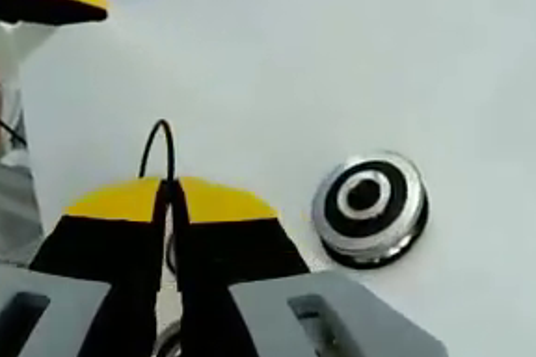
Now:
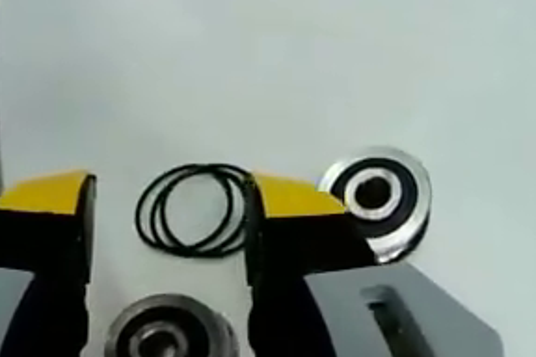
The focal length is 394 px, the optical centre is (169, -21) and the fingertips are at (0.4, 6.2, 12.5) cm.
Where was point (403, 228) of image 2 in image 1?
[393, 226]
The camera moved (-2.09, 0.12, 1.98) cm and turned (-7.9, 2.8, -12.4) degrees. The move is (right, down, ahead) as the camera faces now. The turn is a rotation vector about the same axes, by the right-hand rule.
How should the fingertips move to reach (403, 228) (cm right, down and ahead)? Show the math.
Match in image 1: (393, 226)
Lens distortion: too large to triangulate
Depth by eye ~ 8.9 cm
Right of the camera ~ 7.3 cm
Down from the camera ~ 7.8 cm
Offset = (right, down, depth) - fingertips = (7.3, 7.8, 8.9) - (0.4, 6.2, 12.5) = (6.9, 1.6, -3.6) cm
Would closing now pinch that exact spot? no
